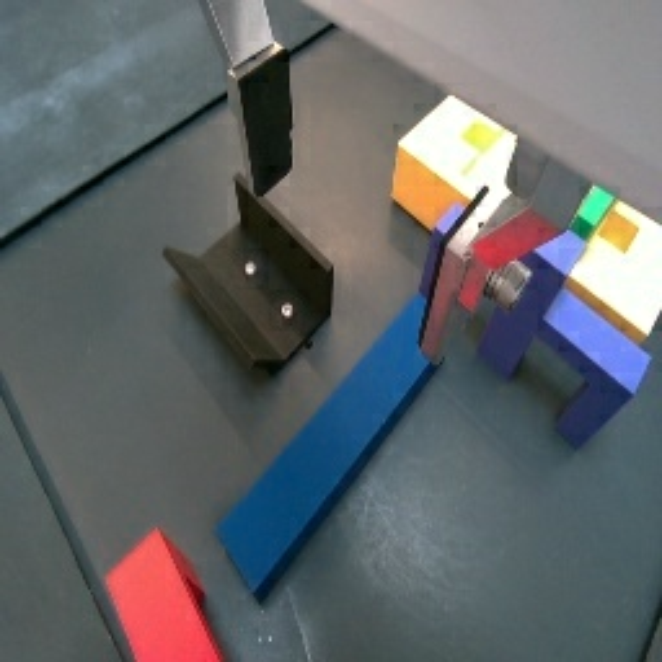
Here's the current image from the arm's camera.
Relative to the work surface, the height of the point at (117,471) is 0 cm.
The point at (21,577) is 3 cm above the work surface.
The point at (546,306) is 8 cm above the work surface.
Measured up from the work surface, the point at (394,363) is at 4 cm.
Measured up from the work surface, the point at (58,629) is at 2 cm.
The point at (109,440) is 0 cm above the work surface.
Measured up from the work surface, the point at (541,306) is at 7 cm.
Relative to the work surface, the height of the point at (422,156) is 5 cm.
